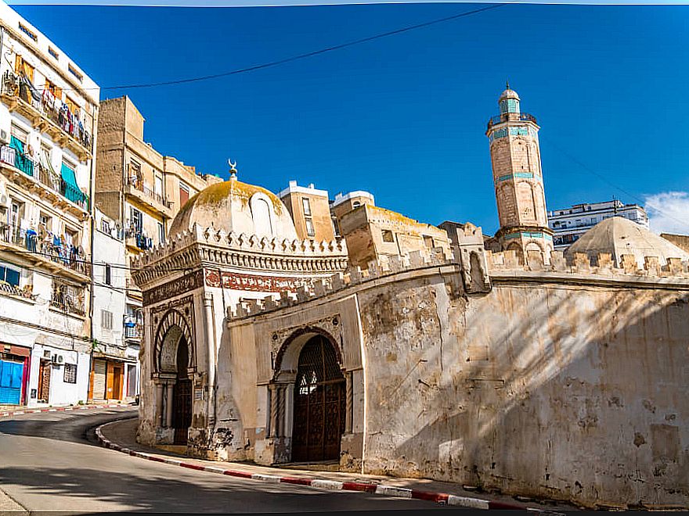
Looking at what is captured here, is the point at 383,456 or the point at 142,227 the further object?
the point at 142,227

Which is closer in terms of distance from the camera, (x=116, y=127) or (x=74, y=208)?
(x=74, y=208)

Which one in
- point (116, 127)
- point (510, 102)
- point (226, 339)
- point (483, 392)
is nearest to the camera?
point (483, 392)

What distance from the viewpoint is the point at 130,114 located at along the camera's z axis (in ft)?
105

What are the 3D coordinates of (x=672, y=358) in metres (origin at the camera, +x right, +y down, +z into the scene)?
(4.67, 1.43, 9.95)

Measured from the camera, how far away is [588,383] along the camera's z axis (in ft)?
32.5

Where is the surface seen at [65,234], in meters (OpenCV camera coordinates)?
(-9.80, -0.81, 24.26)

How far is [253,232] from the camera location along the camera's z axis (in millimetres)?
16347

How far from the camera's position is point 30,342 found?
74.6 feet

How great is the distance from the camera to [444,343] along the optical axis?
1067 centimetres

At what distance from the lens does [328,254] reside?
16340mm

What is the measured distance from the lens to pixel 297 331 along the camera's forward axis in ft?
43.0

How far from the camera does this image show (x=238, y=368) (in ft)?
47.5

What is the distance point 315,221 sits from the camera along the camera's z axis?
24.9 m

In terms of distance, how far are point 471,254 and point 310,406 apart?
4.76 m

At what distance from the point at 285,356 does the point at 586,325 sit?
5759 millimetres

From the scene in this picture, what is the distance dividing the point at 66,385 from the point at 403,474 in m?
18.2

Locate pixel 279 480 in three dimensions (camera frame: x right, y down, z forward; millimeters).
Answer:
(-1033, 3519, 10956)

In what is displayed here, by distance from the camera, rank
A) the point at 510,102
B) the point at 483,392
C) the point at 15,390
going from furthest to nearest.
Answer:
1. the point at 510,102
2. the point at 15,390
3. the point at 483,392

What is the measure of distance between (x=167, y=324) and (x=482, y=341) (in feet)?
27.9

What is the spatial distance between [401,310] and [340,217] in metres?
20.7

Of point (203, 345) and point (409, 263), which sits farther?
point (203, 345)

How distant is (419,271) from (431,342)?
1132mm
